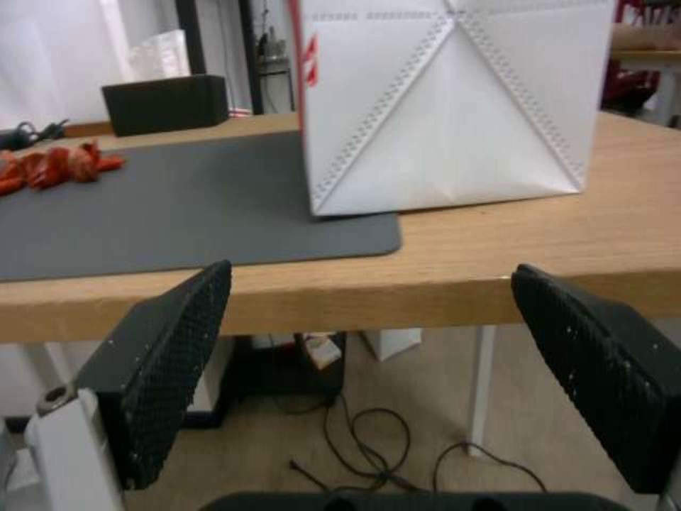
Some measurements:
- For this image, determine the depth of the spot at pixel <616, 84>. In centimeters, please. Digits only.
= 146.6
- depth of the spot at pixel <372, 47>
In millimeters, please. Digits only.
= 217
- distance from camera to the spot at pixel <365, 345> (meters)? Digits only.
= 1.426
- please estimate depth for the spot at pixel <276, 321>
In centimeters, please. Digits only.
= 19.2
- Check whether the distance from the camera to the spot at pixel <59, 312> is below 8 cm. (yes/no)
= No.
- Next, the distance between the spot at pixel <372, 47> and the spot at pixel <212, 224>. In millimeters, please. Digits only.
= 155
